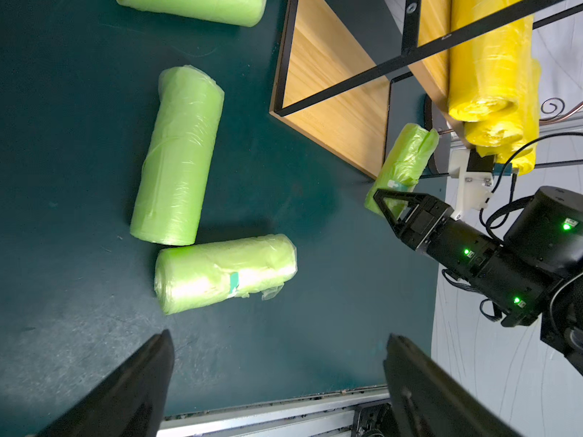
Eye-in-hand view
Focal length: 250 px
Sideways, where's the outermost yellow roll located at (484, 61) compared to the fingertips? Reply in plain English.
It comes to 16.3 cm to the right.
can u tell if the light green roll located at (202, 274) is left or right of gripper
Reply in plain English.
Left for the light green roll located at (202, 274).
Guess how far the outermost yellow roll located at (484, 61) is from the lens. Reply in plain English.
Estimated at 19.6 cm.
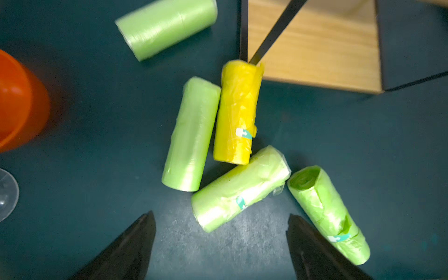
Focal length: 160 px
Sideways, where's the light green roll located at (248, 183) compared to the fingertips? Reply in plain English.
It comes to 3.5 cm to the right.
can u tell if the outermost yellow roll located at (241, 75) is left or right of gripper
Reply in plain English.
Right for the outermost yellow roll located at (241, 75).
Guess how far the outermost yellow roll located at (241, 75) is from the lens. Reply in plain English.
Estimated at 21.4 cm.
